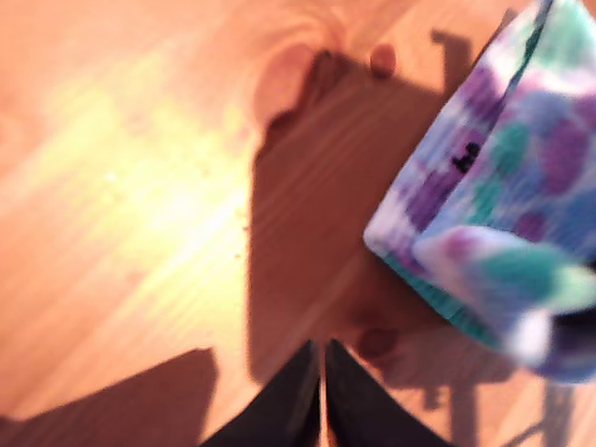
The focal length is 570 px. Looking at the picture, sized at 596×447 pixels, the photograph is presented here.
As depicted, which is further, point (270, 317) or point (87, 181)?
point (270, 317)

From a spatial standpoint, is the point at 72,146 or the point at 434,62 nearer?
the point at 72,146

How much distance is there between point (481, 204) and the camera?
0.208 m

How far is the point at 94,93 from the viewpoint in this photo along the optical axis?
0.559 ft

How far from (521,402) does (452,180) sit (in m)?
0.099

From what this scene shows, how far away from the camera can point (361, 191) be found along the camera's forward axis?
20.6 centimetres

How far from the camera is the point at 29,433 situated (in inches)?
6.21

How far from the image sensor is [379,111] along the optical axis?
0.212 metres

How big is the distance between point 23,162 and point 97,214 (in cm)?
2.4

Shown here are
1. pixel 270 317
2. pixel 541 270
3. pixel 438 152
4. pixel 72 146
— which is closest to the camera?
pixel 541 270

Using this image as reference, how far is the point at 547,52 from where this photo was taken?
228 mm

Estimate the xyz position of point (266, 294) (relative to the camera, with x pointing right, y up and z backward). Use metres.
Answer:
(-0.010, -0.024, -0.189)

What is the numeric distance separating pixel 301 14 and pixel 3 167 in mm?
109

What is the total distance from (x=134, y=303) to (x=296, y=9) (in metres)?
0.113

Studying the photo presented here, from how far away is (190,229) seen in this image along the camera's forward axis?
7.07 inches

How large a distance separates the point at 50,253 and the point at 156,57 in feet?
0.221

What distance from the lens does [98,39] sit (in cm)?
17.2

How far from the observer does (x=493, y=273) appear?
5.73 inches

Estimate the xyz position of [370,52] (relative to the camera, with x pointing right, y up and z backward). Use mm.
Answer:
(27, 63, -212)

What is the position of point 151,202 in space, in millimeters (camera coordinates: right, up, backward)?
(-45, 6, -175)

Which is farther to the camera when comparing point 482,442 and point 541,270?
point 482,442

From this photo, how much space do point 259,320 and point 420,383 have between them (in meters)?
0.070

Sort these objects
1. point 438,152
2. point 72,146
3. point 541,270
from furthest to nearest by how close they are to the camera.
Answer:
1. point 438,152
2. point 72,146
3. point 541,270
